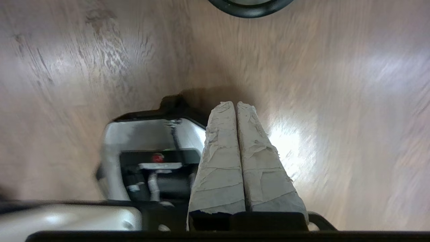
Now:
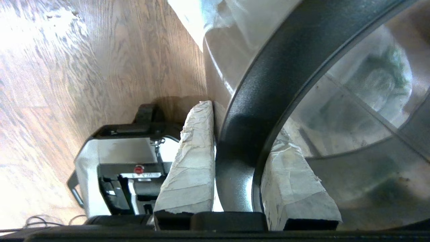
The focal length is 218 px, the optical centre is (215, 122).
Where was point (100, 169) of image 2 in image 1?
[122, 158]
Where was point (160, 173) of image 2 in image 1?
[180, 163]
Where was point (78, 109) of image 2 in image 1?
[112, 107]
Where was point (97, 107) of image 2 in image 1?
[128, 103]
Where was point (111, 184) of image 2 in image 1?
[134, 176]
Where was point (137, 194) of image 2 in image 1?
[161, 190]
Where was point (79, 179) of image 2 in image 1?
[103, 169]
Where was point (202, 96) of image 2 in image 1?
[227, 87]
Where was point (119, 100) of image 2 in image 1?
[148, 95]
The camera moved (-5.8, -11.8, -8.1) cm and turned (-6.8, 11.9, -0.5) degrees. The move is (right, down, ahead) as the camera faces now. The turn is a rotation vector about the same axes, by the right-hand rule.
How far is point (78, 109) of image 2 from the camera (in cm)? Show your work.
In image 1: (112, 107)
Lens distortion: small
Corrected for the turn = (112, 107) rotated by (6.8, -11.9, 0.5) degrees = (47, 75)
Shift in y = 75 - 109 = -34 px
Pixels from centre = 75 - 122 = -47 px
Depth = (focal length * move down - pixels from centre * move ahead) / shift = (218 * (-11.8) - (-47) * (-8.1)) / (-34) = (-2572.4 - 380.7) / (-34) = -2953.1 / (-34) = 86.9 cm
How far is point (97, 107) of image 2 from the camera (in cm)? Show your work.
In image 1: (128, 103)
Lens distortion: small
Corrected for the turn = (128, 103) rotated by (6.8, -11.9, 0.5) degrees = (68, 72)
Shift in y = 72 - 107 = -35 px
Pixels from centre = 72 - 122 = -50 px
Depth = (focal length * move down - pixels from centre * move ahead) / shift = (218 * (-11.8) - (-50) * (-8.1)) / (-35) = (-2572.4 - 405) / (-35) = -2977.4 / (-35) = 85.1 cm
